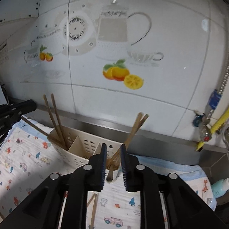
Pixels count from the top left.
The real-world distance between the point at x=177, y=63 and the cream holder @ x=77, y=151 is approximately 13.1 inches.
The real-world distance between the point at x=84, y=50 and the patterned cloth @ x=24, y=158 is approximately 17.7 inches.
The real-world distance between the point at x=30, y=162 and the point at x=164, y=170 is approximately 20.1 inches.
